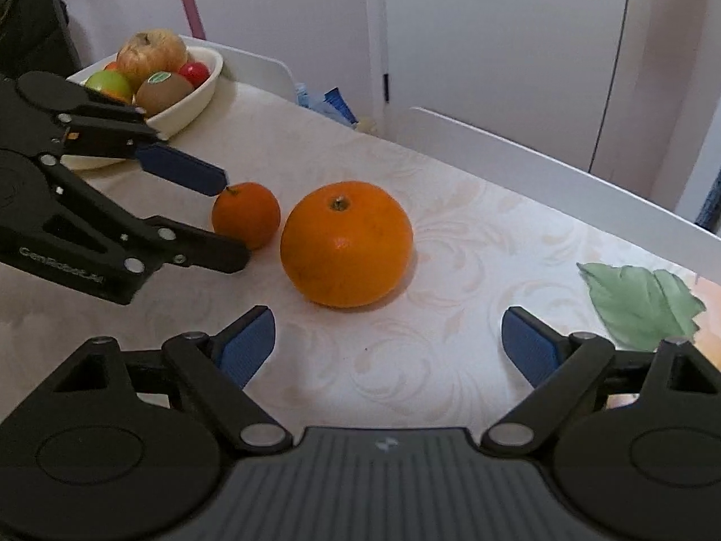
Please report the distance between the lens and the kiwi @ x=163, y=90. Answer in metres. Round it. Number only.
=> 0.30
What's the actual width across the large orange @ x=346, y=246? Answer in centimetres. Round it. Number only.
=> 6
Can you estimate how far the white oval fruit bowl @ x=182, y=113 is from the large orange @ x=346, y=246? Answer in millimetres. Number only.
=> 211
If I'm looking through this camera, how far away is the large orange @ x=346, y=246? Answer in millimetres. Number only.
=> 165
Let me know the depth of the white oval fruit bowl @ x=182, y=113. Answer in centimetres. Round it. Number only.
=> 29
